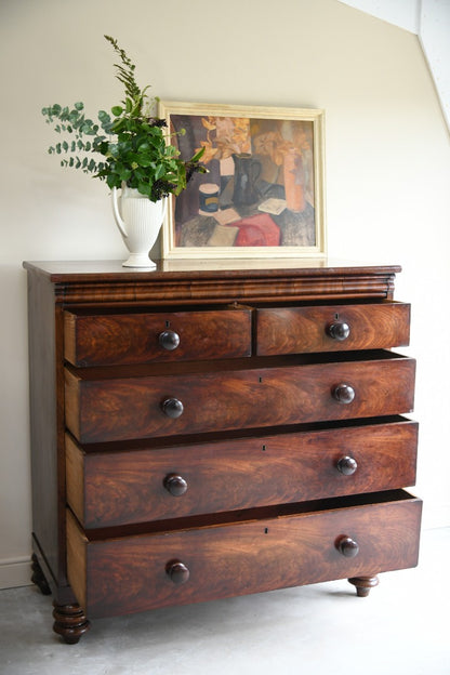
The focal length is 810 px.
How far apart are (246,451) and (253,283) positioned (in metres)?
0.45

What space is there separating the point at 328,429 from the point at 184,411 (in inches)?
16.7

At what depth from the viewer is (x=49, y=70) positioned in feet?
8.16

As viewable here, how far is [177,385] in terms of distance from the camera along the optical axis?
2.06m

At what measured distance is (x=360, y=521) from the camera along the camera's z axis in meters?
2.28

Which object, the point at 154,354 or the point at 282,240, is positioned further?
the point at 282,240

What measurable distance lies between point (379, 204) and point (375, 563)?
1320 mm

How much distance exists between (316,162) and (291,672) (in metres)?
1.66

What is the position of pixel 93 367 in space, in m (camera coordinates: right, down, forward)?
(-0.35, 0.08, 2.14)

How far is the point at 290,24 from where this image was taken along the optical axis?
277cm

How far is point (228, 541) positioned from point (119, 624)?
1.60 ft

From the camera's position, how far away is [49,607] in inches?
97.1

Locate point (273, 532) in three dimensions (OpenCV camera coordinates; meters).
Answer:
(0.13, 0.53, 2.18)

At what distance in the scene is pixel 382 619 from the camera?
7.88ft

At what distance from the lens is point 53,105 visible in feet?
7.92

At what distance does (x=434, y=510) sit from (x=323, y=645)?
42.5 inches

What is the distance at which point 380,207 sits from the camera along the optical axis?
9.75ft

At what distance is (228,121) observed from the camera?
2.69 meters

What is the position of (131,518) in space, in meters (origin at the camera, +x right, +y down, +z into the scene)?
(-0.24, 0.46, 2.05)

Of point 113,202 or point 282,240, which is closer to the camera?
point 113,202

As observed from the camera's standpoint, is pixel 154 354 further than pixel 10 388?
No
